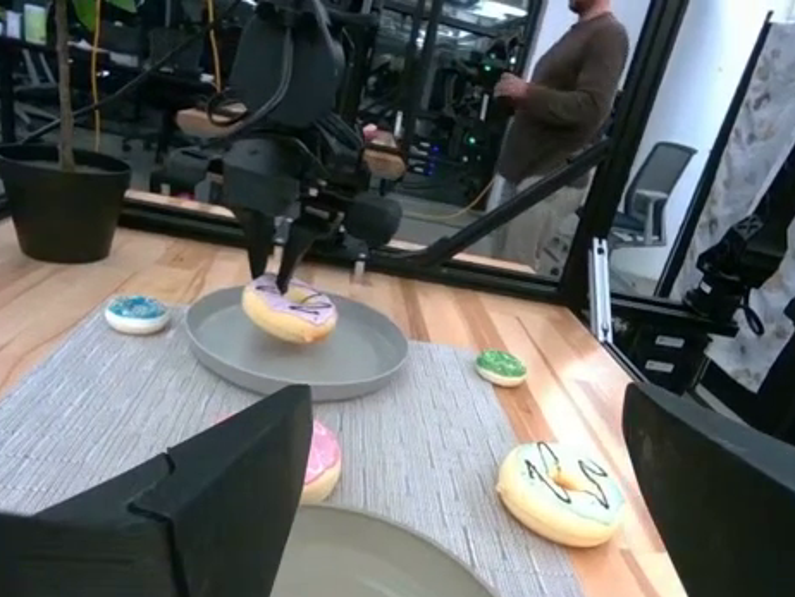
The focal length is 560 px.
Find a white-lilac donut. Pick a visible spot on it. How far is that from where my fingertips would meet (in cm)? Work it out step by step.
Where the fingertips would meet: pixel (474, 414), depth ~ 11.0 cm
White-lilac donut: pixel (293, 315), depth ~ 45.4 cm
Forward = object depth - fingertip depth = 45.4 - 11.0 = 34.4 cm
Right of the fingertips ~ -11.5 cm
Down from the fingertips ~ -2.0 cm
Straight-line distance = sqrt(forward**2 + right**2 + down**2) = sqrt(34.4**2 + (-11.5)**2 + (-2.0)**2) = 36.3 cm
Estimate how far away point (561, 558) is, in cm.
33.5
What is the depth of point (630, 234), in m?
3.584
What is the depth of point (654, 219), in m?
3.513
